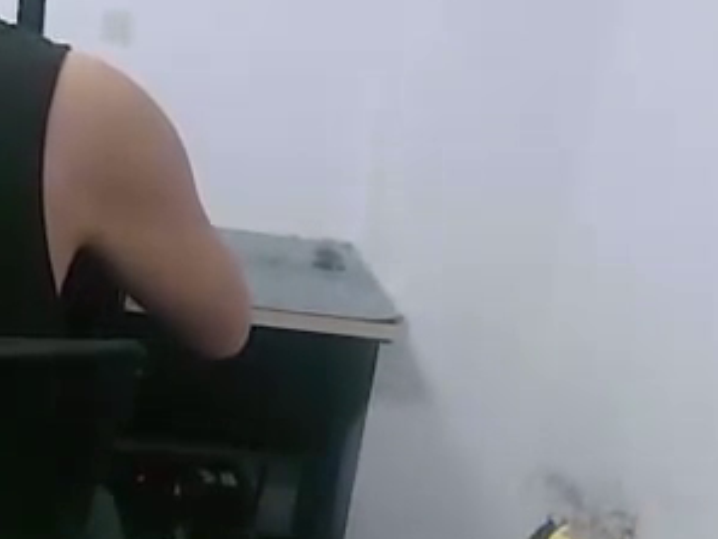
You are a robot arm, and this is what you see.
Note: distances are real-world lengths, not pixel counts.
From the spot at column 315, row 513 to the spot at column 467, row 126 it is 0.7 m.
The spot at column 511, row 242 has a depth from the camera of 1.8 m.
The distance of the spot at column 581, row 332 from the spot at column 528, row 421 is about 0.2 m.
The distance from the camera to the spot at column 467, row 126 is 1.8 m.
